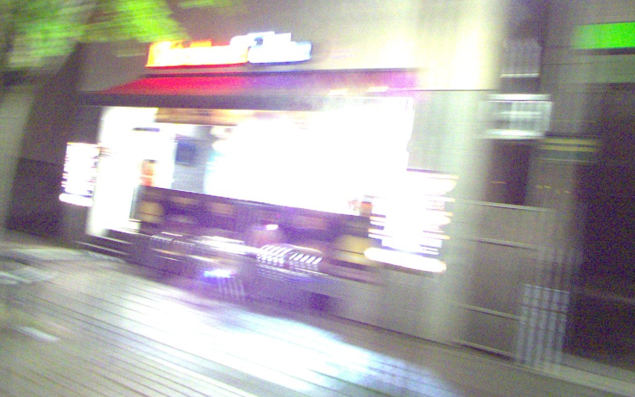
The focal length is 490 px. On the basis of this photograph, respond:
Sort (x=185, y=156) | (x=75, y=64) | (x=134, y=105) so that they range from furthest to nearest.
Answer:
(x=75, y=64) → (x=185, y=156) → (x=134, y=105)

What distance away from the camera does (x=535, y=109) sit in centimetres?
680

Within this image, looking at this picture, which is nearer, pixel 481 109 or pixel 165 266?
pixel 481 109

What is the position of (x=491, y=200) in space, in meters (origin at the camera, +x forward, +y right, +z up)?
(7.98, 2.75, -0.04)

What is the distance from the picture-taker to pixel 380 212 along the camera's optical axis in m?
7.08

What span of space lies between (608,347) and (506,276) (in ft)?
10.8

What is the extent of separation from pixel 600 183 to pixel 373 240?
10873 millimetres

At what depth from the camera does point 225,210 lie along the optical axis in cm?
836

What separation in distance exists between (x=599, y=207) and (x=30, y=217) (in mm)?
42916

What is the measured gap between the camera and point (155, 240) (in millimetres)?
9036

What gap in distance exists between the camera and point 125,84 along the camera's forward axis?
9.70 meters

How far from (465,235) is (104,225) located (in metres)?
7.33

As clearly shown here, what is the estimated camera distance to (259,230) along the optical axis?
8011 mm

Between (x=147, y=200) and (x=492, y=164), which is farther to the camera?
(x=147, y=200)

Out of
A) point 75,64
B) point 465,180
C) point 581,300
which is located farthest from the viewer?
point 581,300

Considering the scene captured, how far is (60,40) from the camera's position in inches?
164

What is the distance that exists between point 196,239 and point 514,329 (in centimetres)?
525

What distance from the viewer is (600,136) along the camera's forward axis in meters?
8.13

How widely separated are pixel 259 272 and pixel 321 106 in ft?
10.2

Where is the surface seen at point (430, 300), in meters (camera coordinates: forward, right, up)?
(6.59, 1.48, -1.30)

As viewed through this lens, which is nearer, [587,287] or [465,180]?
[465,180]

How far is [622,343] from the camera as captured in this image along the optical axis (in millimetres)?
8686

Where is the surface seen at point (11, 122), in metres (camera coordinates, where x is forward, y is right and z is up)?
(4.28, -2.79, 0.66)
